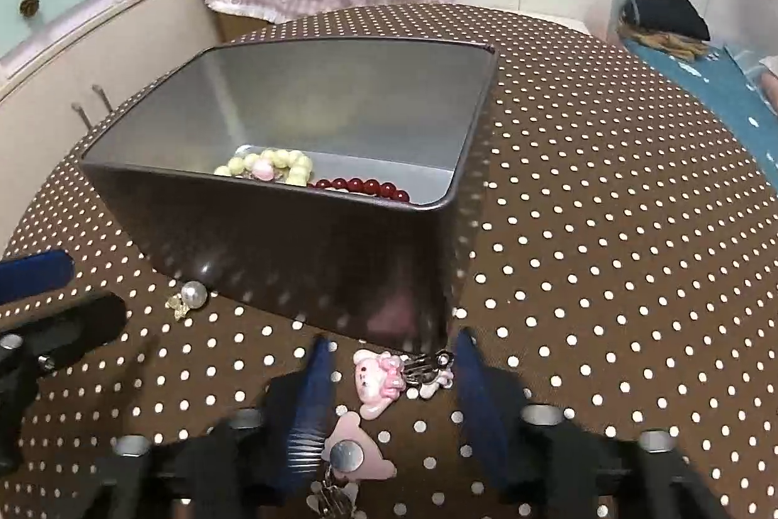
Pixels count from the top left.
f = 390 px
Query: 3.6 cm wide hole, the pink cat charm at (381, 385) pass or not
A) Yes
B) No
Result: A) Yes
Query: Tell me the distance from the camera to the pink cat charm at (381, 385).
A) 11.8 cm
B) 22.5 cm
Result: A) 11.8 cm
